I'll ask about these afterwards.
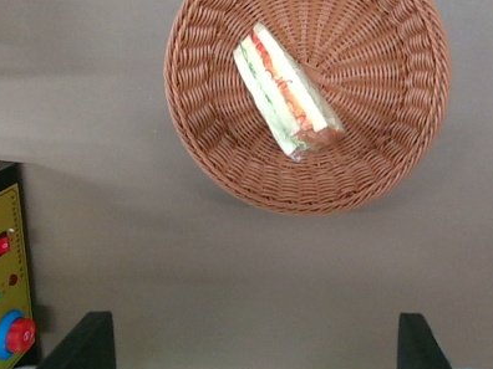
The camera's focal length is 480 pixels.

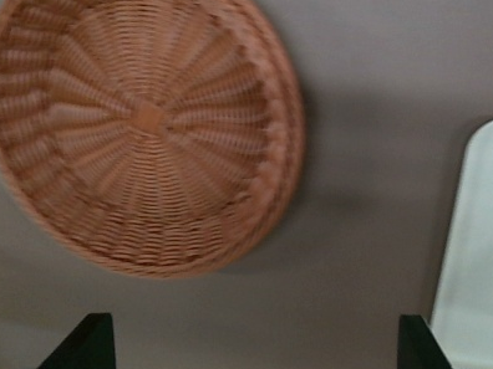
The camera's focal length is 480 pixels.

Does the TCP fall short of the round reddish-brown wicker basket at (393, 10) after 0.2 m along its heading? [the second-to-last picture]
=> yes
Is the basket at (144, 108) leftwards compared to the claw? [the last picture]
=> yes
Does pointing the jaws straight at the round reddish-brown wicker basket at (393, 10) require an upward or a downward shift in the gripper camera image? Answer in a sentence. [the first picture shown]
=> To be aimed dead at the round reddish-brown wicker basket at (393, 10), I should move in my camera view up.
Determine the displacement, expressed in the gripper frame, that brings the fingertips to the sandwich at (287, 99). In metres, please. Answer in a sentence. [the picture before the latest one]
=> The fingertips will meet the sandwich at (287, 99) after a gripper-frame move of 0.01 m to the right, 0.07 m up and 0.31 m forward.
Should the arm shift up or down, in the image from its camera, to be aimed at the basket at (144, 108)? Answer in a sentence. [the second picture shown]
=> In the camera picture, the vertical way to aim at the basket at (144, 108) is up.
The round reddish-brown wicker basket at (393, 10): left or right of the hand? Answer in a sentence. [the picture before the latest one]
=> Relative to my fingers, the round reddish-brown wicker basket at (393, 10) is on my right.
